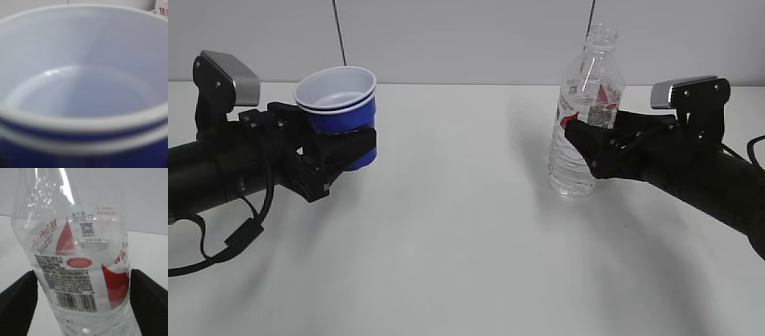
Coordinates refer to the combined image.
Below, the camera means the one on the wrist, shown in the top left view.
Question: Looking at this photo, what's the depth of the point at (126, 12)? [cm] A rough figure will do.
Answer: 11 cm.

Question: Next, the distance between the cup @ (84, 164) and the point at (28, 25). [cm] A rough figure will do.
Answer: 6 cm.

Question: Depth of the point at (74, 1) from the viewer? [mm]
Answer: 531 mm.

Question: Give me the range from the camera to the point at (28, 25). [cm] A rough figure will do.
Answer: 11 cm.

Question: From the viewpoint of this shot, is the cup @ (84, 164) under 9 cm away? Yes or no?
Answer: Yes.

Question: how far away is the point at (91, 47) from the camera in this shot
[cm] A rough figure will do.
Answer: 12 cm.

